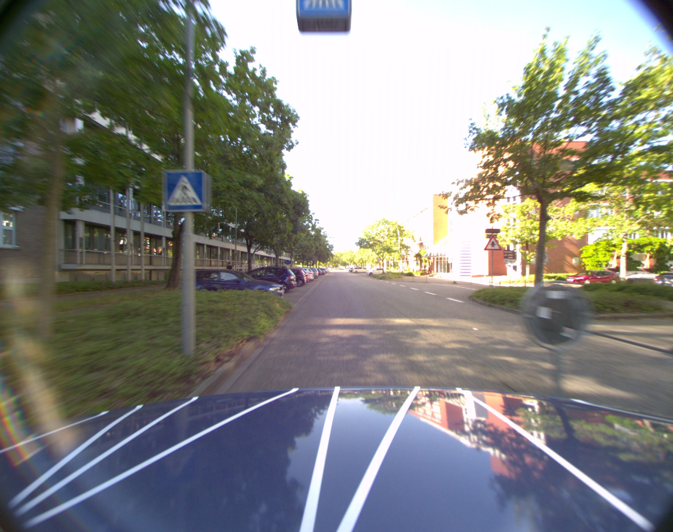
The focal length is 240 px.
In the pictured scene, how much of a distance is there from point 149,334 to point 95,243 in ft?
65.9

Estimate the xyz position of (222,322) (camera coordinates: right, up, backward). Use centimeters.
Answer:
(-253, -118, -517)

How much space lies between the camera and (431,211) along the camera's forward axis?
44582 mm

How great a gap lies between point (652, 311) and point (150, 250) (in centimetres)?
3195

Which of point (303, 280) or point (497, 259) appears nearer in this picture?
point (303, 280)

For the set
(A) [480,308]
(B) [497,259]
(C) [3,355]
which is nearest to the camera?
(C) [3,355]

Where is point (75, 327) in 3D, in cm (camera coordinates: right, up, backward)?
(-489, -110, -441)

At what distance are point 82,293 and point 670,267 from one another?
211ft

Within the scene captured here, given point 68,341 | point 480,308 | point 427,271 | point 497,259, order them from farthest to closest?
point 427,271, point 497,259, point 480,308, point 68,341

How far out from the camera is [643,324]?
6.66 meters

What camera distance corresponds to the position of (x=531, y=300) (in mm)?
8524

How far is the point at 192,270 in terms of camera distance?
29.3m

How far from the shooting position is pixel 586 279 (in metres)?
24.5

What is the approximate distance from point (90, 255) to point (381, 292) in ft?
69.6

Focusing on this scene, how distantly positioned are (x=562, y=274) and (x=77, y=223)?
5206cm

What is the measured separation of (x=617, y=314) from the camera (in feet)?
23.3

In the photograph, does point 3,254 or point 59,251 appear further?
point 59,251

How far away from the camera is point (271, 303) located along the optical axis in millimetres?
7281

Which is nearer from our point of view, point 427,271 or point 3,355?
point 3,355

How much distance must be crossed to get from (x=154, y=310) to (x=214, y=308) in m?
1.53

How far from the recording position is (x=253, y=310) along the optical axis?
20.7 feet

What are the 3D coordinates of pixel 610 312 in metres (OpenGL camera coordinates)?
(8.57, -1.37, -7.45)

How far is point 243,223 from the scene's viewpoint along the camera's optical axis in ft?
74.2
